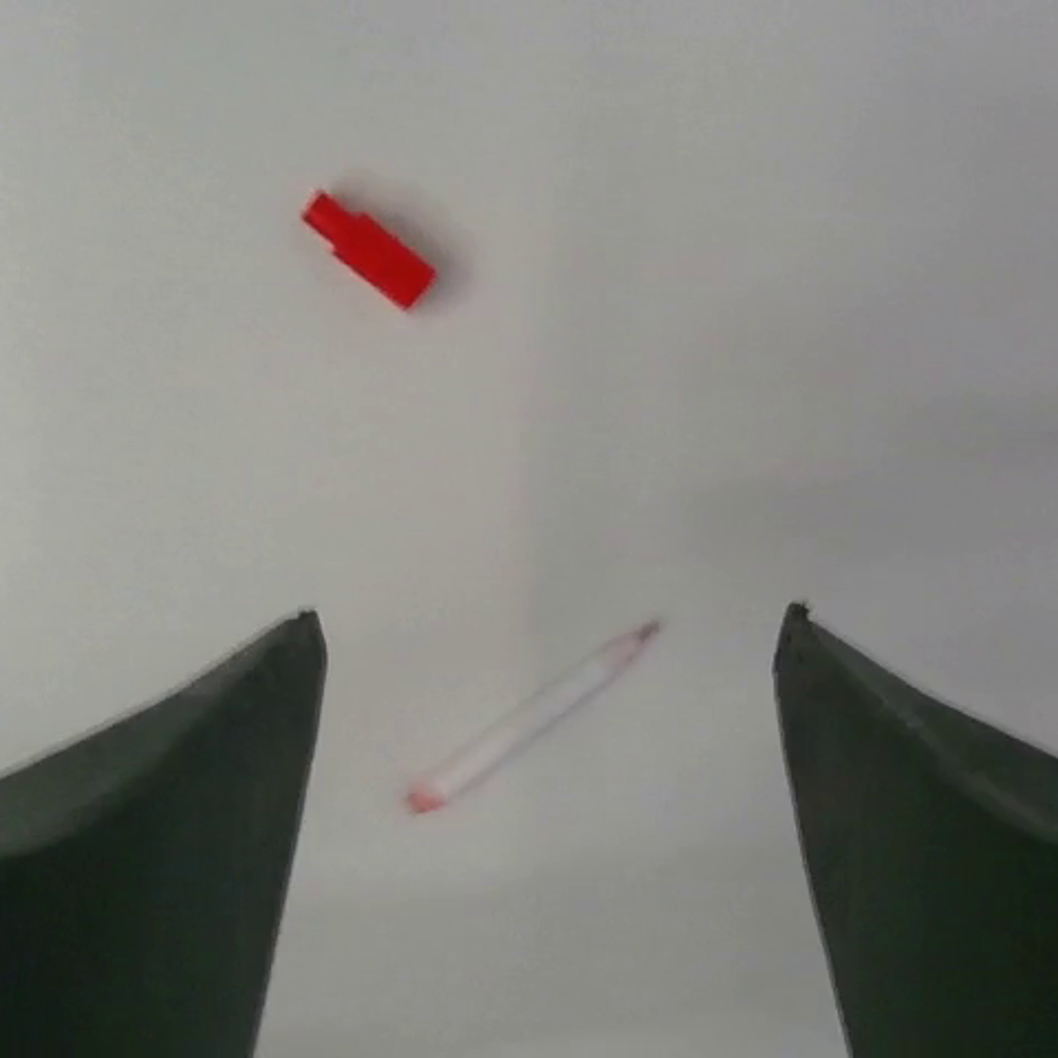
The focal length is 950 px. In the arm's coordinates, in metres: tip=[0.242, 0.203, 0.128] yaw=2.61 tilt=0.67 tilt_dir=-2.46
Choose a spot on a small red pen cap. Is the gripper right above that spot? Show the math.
Small red pen cap: pixel (369, 247)
Going straight down, the gripper lands at: (437, 478)
Gap right in the image ≈ -0.016 m
Gap up in the image ≈ 0.060 m
Image right, in the arm's axes = (cos(yaw), sin(yaw)) = (cos(2.61), sin(2.61)) = (-0.862, 0.507)
Image up, in the arm's axes = (-sin(yaw), cos(yaw)) = (-0.507, -0.862)
Move = gap right × image right + gap up × image up = -0.016 × (-0.862, 0.507) + 0.060 × (-0.507, -0.862) = (-0.017, -0.060) m
Target = tip + move = (0.242, 0.203) + (-0.017, -0.060) = (0.225, 0.143) m
Length of the move = √((-0.017)² + (-0.060)²) = 0.062 m
Lined up (within 0.02 m)? 0.062 ≥ 0.02, so no
